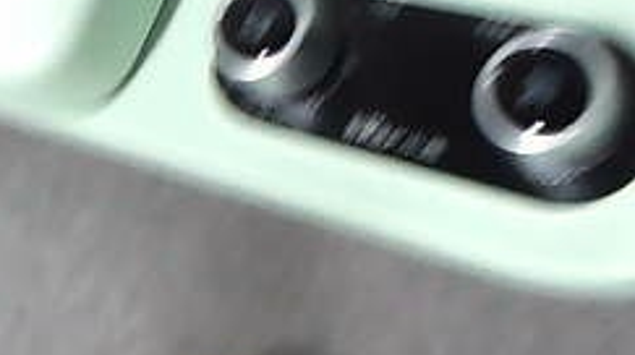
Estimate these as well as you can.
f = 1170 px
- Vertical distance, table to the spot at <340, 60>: 5.8 cm
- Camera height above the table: 33.9 cm
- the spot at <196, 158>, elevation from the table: 5.5 cm
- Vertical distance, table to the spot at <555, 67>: 7.3 cm
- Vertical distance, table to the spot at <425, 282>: 0.0 cm
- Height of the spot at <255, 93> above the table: 6.3 cm
